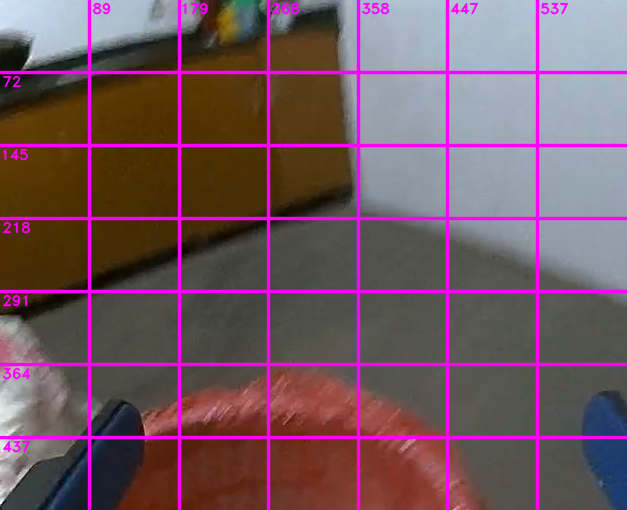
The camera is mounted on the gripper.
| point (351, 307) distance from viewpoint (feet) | 5.0 |
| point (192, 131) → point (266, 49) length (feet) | 1.4 |
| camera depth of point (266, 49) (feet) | 6.2 |
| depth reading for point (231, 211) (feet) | 6.7 |
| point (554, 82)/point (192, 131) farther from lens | point (192, 131) |
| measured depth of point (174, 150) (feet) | 6.0 |
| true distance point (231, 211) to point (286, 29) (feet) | 2.5 |
